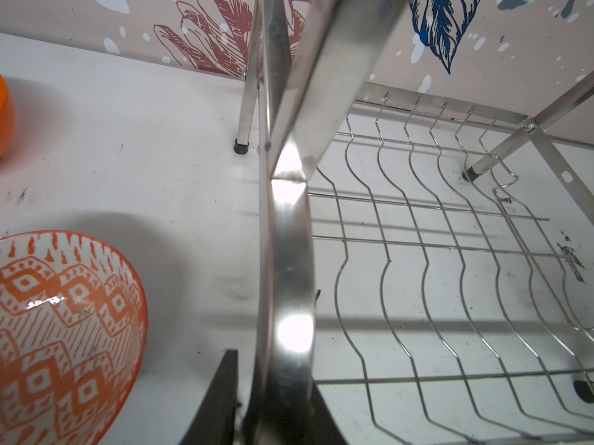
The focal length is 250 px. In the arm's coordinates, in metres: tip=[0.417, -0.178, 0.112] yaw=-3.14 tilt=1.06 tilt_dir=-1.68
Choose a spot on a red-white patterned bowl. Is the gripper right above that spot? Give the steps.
Red-white patterned bowl: pixel (28, 320)
Spot straight below the gripper: (258, 361)
Error right in the image ≈ -0.131 m
Error up in the image ≈ 0.028 m
Image right, in the arm's axes = (cos(yaw), sin(yaw)) = (cos(-3.14), sin(-3.14)) = (-1.000, -0.002)
Image up, in the arm's axes = (-sin(yaw), cos(yaw)) = (0.002, -1.000)
Move = error right * image right + error up * image up = -0.131 * (-1.000, -0.002) + 0.028 * (0.002, -1.000) = (0.131, -0.028) m
Goal = tip + move = (0.417, -0.178) + (0.131, -0.028) = (0.548, -0.206) m
Length of the move = sqrt(0.131^2 + (-0.028)^2) = 0.134 m
Lined up (within 0.02 m)? 0.134 >= 0.02, so no
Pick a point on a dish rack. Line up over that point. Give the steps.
Dish rack: pixel (466, 356)
Spot straight below the gripper: (258, 361)
Error right in the image ≈ 0.199 m
Error up in the image ≈ 0.015 m
Image right, in the arm's axes = (cos(yaw), sin(yaw)) = (cos(-3.14), sin(-3.14)) = (-1.000, -0.002)
Image up, in the arm's axes = (-sin(yaw), cos(yaw)) = (0.002, -1.000)
Move = error right * image right + error up * image up = 0.199 * (-1.000, -0.002) + 0.015 * (0.002, -1.000) = (-0.199, -0.015) m
Goal = tip + move = (0.417, -0.178) + (-0.199, -0.015) = (0.218, -0.193) m
Length of the move = sqrt((-0.199)^2 + (-0.015)^2) = 0.200 m
Lined up before the move (within 0.02 m)? 0.200 >= 0.02, so no
